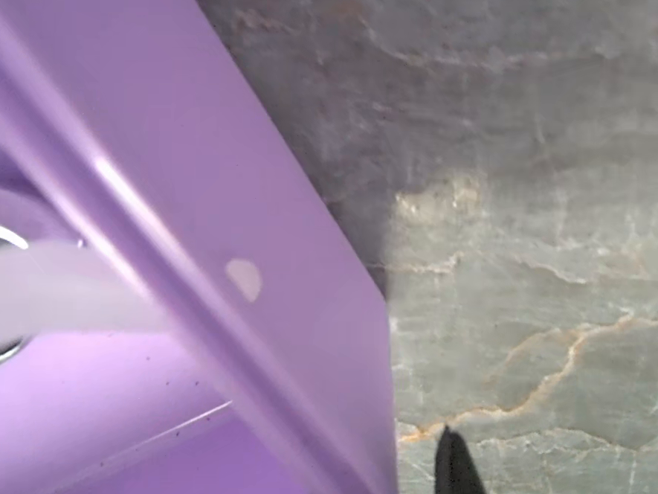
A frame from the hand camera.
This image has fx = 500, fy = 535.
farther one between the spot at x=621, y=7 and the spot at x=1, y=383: the spot at x=1, y=383
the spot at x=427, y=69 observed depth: 0.115 m
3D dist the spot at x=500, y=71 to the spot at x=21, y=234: 0.122 m
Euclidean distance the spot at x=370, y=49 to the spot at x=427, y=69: 0.014 m
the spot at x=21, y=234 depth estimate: 0.132 m
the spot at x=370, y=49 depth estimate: 0.113 m
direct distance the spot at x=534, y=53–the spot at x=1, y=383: 0.180 m
